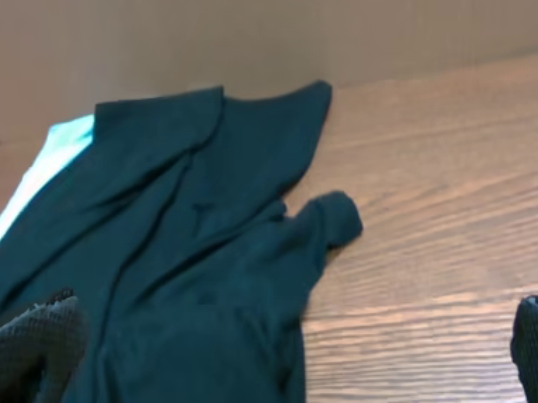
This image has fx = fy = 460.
Along the tool's pointing axis, how far past the tip is the cloth @ [155, 229]?
A) 10.9 cm B) 22.3 cm
-> B
In order to align with the cloth @ [155, 229], should the arm translate left or right?
A) left B) right
-> A
